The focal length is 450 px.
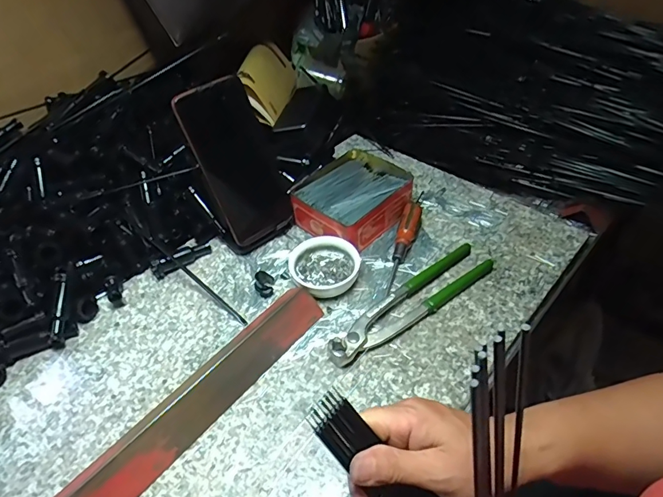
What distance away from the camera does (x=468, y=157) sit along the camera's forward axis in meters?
0.637

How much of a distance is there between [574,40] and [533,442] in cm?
55.4

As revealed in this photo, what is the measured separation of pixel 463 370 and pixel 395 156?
354mm

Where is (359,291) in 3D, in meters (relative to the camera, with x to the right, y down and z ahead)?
(0.030, 0.045, 0.470)

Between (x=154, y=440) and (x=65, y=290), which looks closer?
(x=154, y=440)

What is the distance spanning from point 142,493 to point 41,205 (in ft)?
1.080

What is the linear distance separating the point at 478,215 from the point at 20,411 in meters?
0.514

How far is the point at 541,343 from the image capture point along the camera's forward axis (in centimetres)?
87.3

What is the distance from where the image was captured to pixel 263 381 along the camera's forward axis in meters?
0.401

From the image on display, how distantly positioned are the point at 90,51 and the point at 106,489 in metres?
0.535

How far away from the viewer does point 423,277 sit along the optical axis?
0.473 m

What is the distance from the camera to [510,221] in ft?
1.755

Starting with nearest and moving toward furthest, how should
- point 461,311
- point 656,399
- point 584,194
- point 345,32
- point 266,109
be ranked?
point 656,399
point 461,311
point 584,194
point 266,109
point 345,32

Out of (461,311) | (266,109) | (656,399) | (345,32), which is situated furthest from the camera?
(345,32)

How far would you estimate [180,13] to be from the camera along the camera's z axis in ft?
1.803

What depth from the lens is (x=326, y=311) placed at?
0.452m

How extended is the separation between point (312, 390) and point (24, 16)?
54.8 cm

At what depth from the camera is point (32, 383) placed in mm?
414

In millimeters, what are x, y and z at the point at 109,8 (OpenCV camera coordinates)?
(-292, -315, 587)

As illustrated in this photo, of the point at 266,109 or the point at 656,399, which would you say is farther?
the point at 266,109

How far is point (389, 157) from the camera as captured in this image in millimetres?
655

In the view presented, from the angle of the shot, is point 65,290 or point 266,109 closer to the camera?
point 65,290

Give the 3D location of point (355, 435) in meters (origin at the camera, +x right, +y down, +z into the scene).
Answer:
(0.016, 0.120, 0.287)
